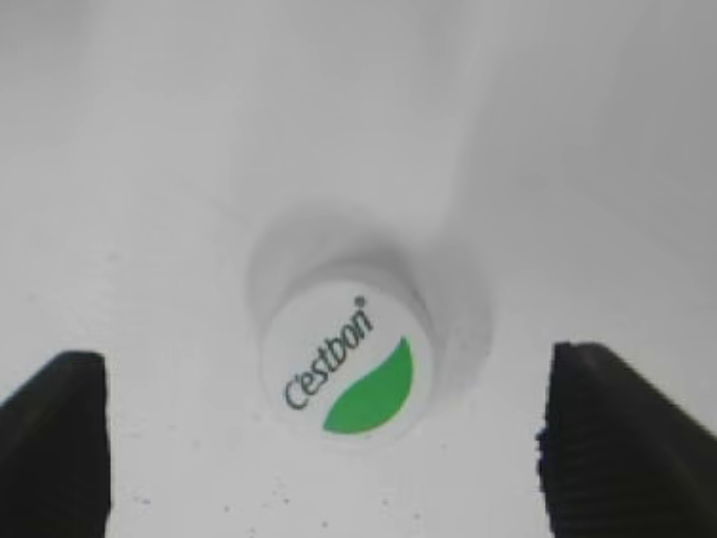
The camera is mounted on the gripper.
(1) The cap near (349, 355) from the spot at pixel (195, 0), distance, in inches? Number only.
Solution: 2.6
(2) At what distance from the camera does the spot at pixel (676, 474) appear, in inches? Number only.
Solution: 3.5
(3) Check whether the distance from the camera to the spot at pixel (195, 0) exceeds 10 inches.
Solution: No.
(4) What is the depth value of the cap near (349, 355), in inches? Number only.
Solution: 6.0
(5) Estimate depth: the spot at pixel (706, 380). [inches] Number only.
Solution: 6.3
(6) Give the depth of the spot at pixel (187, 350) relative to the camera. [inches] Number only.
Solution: 6.7
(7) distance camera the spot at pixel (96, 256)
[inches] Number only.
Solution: 6.6
